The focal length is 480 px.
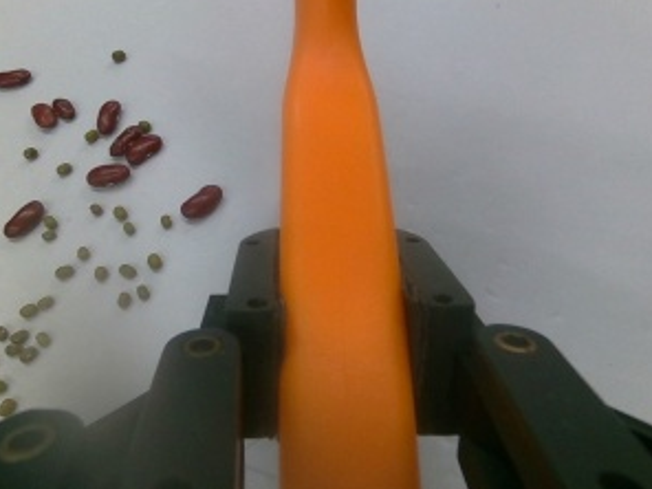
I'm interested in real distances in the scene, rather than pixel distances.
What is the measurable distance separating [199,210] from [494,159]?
110 mm

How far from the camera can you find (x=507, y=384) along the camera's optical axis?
0.062 metres

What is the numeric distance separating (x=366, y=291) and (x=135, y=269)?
0.107m

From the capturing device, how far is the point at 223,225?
0.168 meters

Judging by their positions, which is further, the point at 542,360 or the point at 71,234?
the point at 71,234

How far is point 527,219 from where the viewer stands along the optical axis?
0.172 metres

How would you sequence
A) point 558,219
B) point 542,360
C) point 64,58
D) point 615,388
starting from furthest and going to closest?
point 64,58 → point 558,219 → point 615,388 → point 542,360

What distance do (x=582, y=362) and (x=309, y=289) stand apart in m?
0.110

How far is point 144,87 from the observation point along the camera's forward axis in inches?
7.70

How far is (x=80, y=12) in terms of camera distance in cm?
21.6

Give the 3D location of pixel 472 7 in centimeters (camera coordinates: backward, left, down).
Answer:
(-21.7, -6.4, -10.5)

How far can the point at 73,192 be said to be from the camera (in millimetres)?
173

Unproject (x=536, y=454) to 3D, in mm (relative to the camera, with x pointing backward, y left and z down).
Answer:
(-53, -22, 22)

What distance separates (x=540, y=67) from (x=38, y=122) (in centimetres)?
20.6

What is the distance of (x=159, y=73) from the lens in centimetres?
19.9

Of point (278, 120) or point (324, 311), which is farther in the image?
point (278, 120)

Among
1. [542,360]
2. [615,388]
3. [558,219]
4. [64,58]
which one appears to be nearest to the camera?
[542,360]

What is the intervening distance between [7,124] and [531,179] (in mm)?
208

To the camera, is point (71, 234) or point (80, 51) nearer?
point (71, 234)

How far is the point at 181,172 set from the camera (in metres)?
0.177

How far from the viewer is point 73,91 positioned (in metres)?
0.195

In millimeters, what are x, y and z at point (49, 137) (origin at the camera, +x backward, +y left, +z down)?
(-184, 112, -43)

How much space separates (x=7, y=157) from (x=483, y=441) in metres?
0.196
